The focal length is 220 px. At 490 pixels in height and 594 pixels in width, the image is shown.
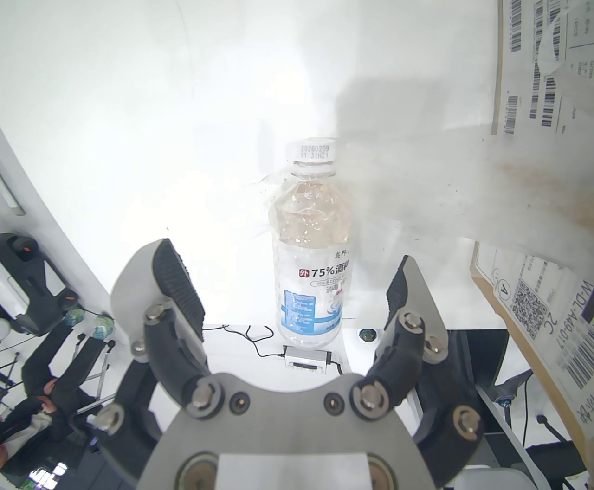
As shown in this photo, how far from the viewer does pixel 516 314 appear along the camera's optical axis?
0.139 metres

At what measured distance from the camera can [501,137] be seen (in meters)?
0.137

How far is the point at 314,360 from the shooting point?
1.201 metres

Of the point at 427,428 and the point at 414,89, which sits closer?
the point at 427,428

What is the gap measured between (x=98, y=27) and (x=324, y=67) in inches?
7.31

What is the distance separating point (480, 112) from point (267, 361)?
153.3 centimetres

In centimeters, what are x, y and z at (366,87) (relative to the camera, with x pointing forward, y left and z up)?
(14.7, -5.3, 10.9)

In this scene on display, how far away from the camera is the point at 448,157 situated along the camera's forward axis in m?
0.159

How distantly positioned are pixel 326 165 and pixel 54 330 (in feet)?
7.576

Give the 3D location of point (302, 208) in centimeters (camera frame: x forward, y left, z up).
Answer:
(15.4, -1.0, 2.6)

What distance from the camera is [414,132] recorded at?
0.155 metres

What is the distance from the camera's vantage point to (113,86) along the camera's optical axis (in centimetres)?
17.7

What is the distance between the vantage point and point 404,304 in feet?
0.299

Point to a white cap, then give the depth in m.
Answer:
(313, 152), 0.140 m

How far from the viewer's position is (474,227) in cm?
18.1

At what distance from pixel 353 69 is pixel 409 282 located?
0.467ft

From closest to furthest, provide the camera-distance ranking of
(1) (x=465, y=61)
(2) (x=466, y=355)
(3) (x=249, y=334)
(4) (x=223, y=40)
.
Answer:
1. (1) (x=465, y=61)
2. (4) (x=223, y=40)
3. (2) (x=466, y=355)
4. (3) (x=249, y=334)

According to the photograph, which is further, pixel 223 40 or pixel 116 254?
pixel 116 254
